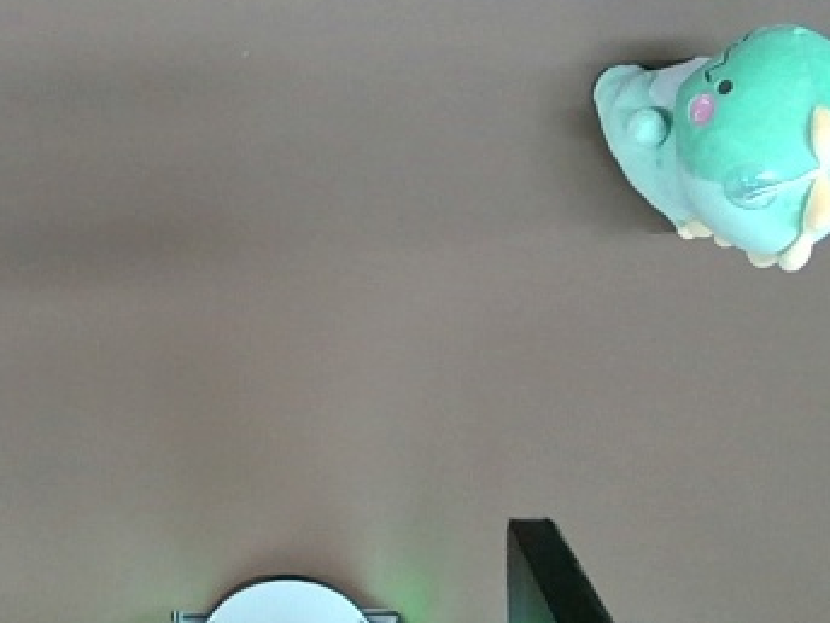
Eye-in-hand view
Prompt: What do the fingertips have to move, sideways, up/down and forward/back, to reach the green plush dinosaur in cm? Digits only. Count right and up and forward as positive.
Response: +25.2, +5.2, +32.7

